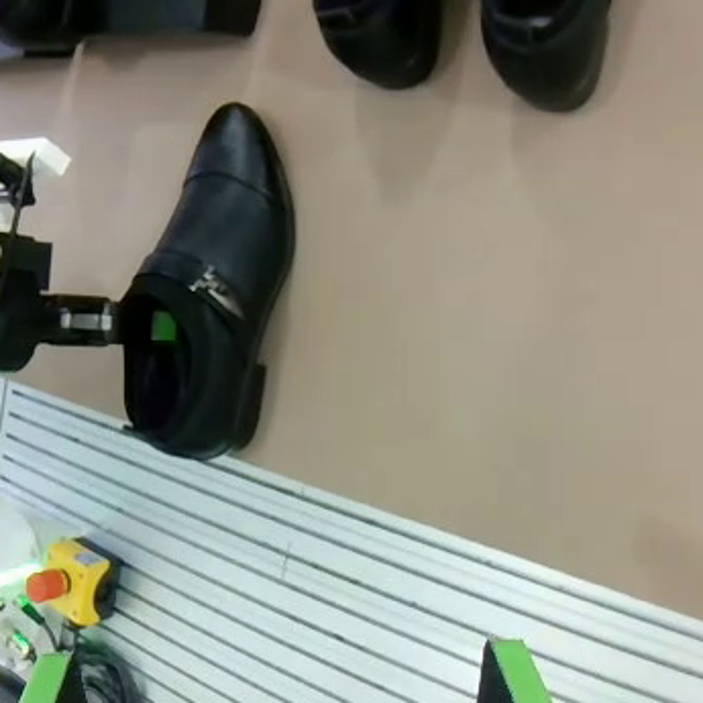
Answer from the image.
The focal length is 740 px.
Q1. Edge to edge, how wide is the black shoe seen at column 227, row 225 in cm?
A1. 10.3 centimeters

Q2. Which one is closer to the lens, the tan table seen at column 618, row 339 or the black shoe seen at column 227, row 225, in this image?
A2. the tan table

